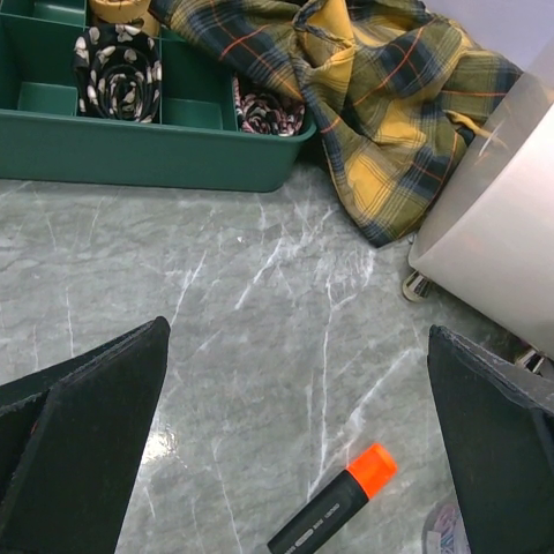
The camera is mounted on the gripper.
Give me the width of the orange cap, please. (Unit: centimeters) Leave out the unit. Answer: 3.1
How far into the scene is the dark green divided tray, counting from the camera (centimeters)? Leave out the unit. Answer: 31.0
Which of the plaid cloth and the orange cap is at the front, depth-wise? Answer: orange cap
